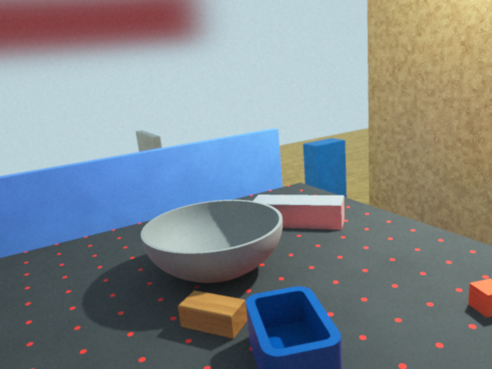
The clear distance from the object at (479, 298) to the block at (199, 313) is 211 mm.
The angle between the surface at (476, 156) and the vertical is 0 deg.
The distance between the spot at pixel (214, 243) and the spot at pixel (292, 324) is 201 mm.
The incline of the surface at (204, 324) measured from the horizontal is 90 deg.
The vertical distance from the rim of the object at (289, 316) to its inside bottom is 32 mm.
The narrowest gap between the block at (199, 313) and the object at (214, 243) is 16 mm.
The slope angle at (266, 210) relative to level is 84 deg.
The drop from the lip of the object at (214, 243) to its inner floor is 57 mm.
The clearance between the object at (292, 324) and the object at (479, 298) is 151 mm.
